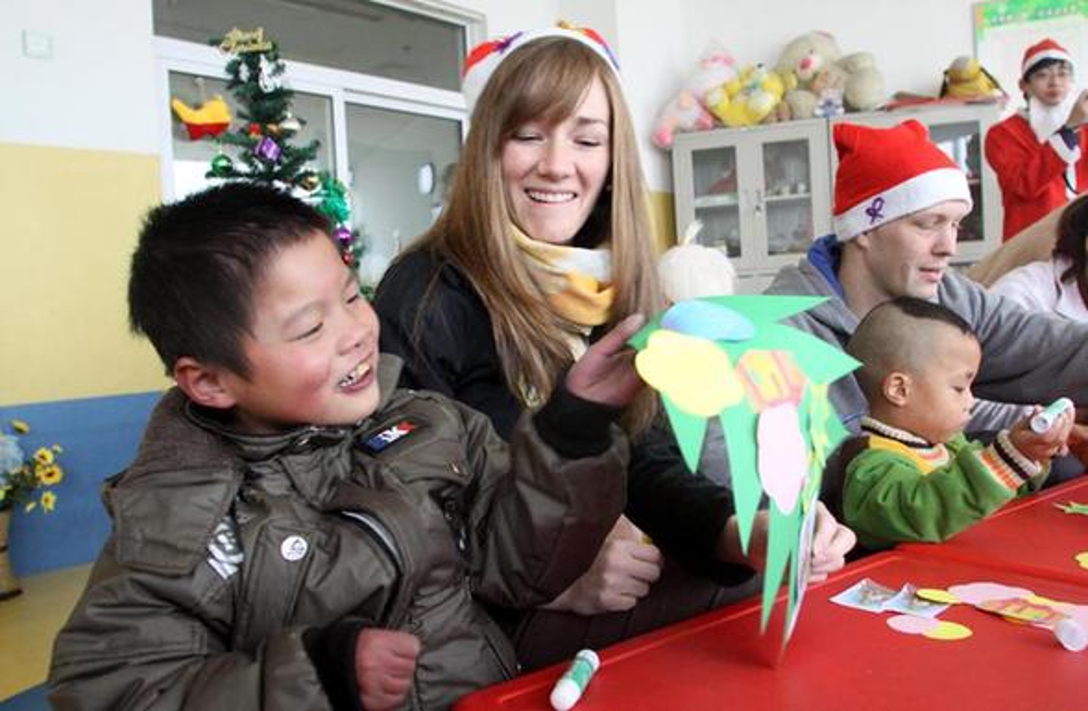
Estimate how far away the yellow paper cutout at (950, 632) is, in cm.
84.6
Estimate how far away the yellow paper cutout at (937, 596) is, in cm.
94.2
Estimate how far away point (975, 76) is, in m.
5.45
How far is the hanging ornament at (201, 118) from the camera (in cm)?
349.4
